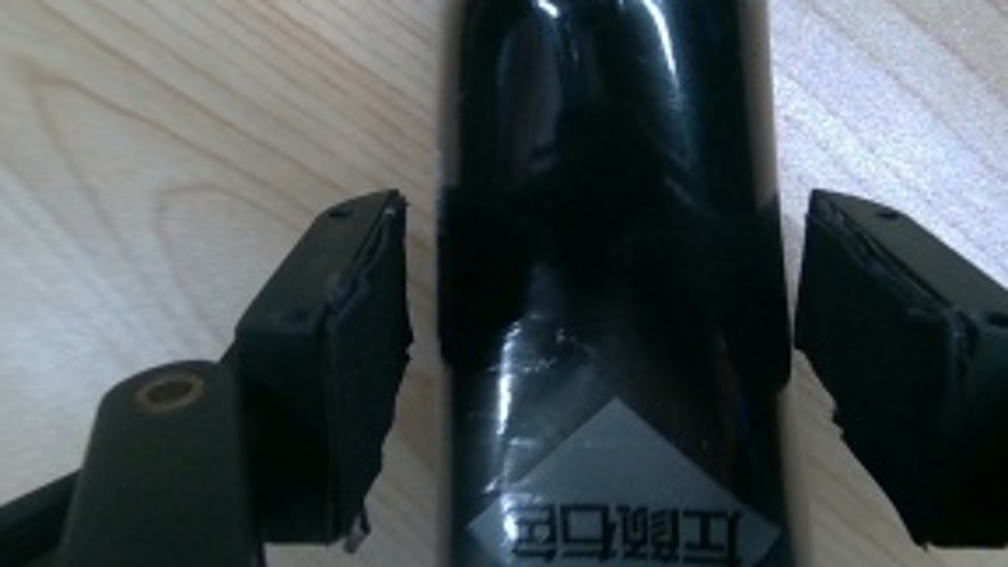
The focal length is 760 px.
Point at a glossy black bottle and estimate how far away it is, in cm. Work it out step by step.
Position in the image: (600, 134)
Edges: (439, 207), (775, 199)
Apparent span = √((775 − 439)² + (207 − 199)²) = 336 px
Actual span ≈ 3.6 cm
Distance = focal length × actual span ÷ apparent span = 760 × 3.6 ÷ 336 = 8.1 cm
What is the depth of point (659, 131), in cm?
7.6
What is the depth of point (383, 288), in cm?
8.3
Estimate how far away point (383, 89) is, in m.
0.12
